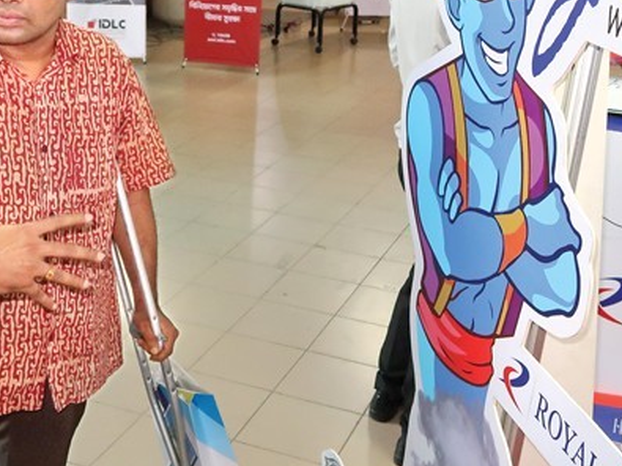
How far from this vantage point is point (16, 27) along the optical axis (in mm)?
1617

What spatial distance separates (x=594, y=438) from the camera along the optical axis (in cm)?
115

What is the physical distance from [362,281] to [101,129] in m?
2.37

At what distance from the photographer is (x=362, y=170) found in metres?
5.43

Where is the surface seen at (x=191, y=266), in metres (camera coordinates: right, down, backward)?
(-0.52, 0.14, -4.04)

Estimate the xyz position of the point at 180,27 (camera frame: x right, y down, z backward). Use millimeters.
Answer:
(-1299, -2041, -9145)

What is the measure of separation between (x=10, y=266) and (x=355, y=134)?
495cm

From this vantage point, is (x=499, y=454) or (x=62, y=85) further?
(x=62, y=85)

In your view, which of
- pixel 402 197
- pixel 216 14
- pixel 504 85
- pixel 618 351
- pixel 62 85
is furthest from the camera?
pixel 216 14

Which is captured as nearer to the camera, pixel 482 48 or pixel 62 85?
pixel 482 48

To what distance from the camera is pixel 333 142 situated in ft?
19.5

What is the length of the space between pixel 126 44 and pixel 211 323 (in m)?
4.14

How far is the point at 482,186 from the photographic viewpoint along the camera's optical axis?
1.37 meters

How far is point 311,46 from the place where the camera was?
875 centimetres

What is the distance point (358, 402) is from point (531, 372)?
6.18 ft

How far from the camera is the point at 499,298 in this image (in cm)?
137

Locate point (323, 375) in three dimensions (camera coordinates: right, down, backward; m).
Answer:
(0.04, 0.49, -3.27)

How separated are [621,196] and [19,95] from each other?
1.67 m

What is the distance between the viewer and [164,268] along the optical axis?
13.1 ft

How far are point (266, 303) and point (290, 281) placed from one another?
240 millimetres

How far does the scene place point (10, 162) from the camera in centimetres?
163

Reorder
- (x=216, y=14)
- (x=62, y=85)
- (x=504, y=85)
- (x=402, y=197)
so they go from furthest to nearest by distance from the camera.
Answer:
(x=216, y=14), (x=402, y=197), (x=62, y=85), (x=504, y=85)
